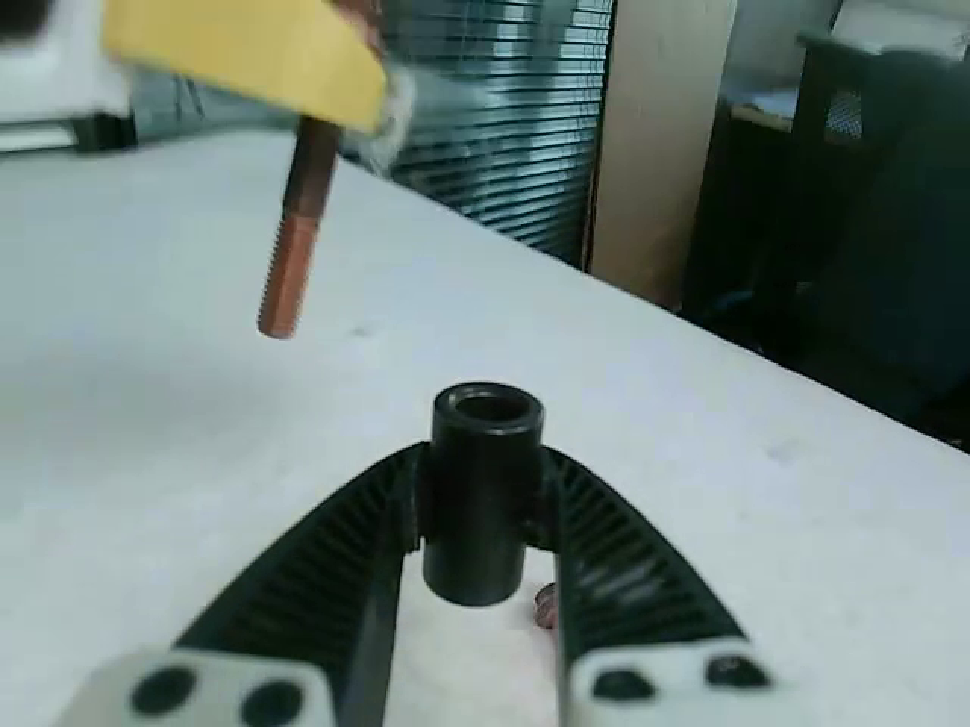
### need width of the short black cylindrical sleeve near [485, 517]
About 2.0 centimetres.

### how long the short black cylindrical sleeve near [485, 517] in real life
About 4.2 centimetres.

